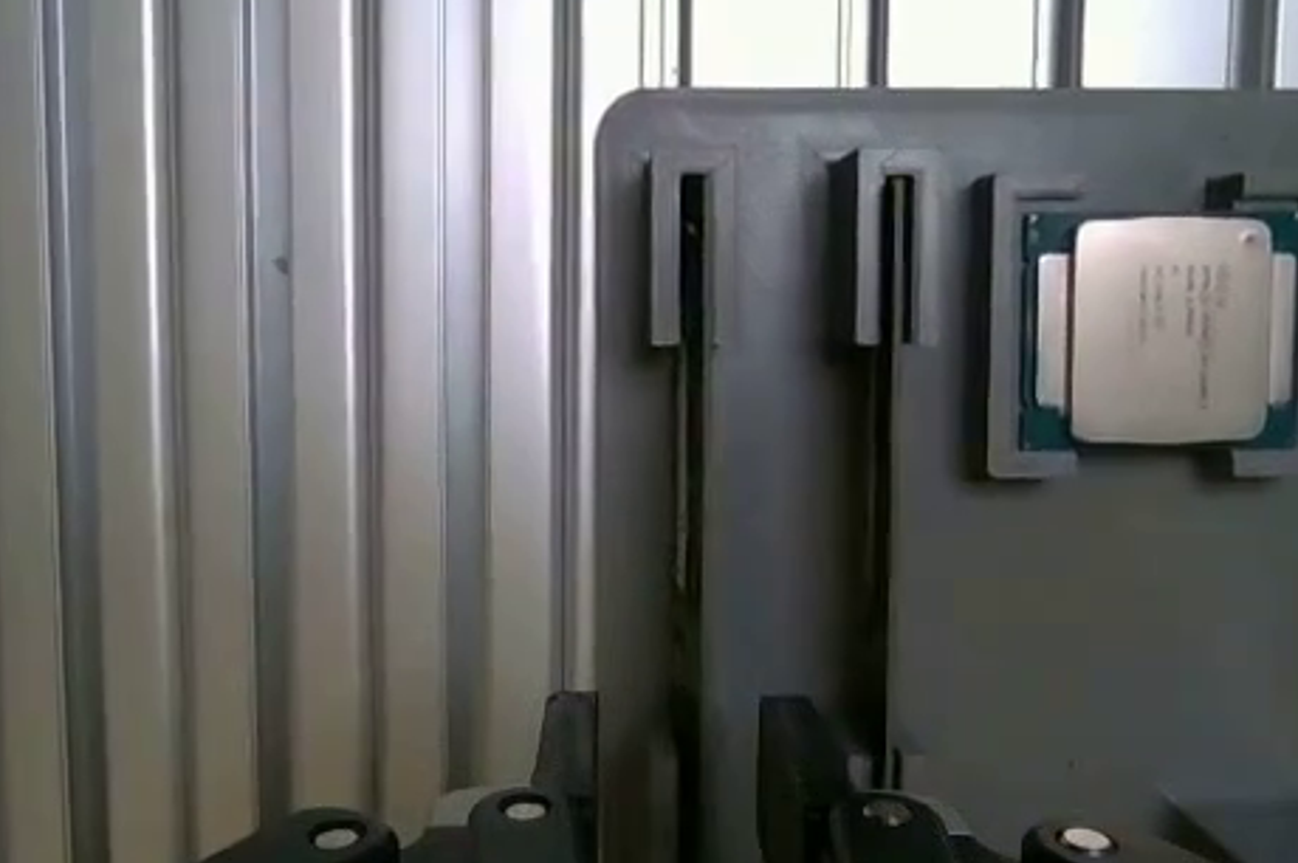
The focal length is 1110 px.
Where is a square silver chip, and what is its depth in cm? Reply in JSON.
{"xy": [1172, 305], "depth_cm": 20.6}
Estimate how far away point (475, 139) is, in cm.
22.6
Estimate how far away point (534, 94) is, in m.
0.225
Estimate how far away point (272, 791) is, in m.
0.233
